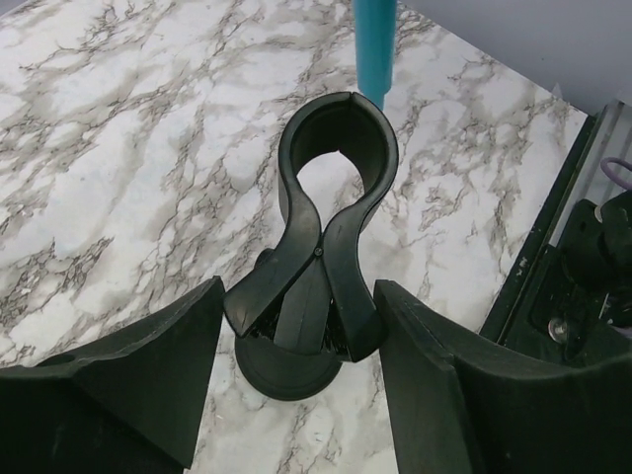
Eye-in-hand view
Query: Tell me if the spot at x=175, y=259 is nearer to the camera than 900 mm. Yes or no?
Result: yes
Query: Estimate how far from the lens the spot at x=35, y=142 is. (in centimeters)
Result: 43.3 cm from the camera.
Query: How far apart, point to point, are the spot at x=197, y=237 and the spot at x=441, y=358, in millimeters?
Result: Roughly 377 mm in a straight line.
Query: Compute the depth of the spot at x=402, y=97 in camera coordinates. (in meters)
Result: Roughly 0.535 m.
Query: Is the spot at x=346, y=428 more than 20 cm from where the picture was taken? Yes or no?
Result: yes
